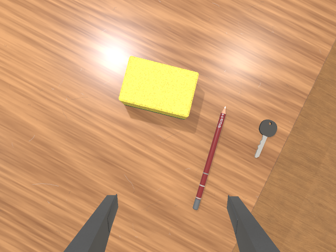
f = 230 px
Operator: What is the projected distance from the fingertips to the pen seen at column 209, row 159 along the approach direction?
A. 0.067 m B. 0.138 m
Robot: B. 0.138 m
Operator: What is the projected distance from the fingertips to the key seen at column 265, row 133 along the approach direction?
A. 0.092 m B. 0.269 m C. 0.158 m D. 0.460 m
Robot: C. 0.158 m
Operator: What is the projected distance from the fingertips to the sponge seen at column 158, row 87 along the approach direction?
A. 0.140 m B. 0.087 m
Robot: A. 0.140 m
